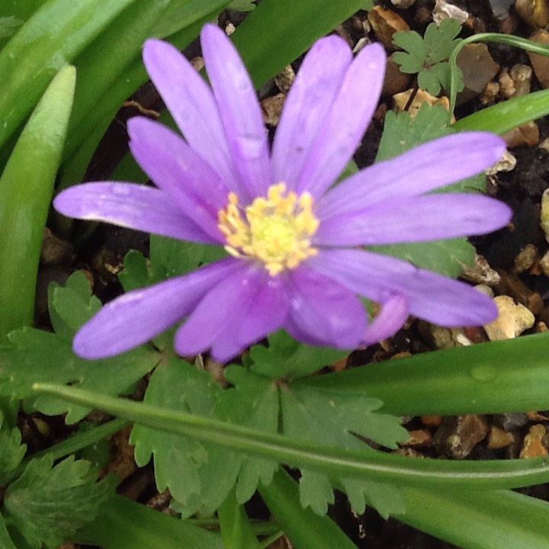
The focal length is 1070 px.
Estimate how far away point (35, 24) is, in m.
0.113
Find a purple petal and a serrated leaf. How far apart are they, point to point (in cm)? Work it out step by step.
Purple petal: at (415, 220), depth ≈ 9.8 cm
Serrated leaf: at (174, 447), depth ≈ 11.2 cm
Gap across the image ≈ 3.3 cm
Depth gap = 11.2 - 9.8 = 1.4 cm
Total distance = √(gap across the image² + depth gap²) = √(3.3² + 1.4²) = 3.6 cm
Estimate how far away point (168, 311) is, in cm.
9.5
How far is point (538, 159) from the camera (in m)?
0.164
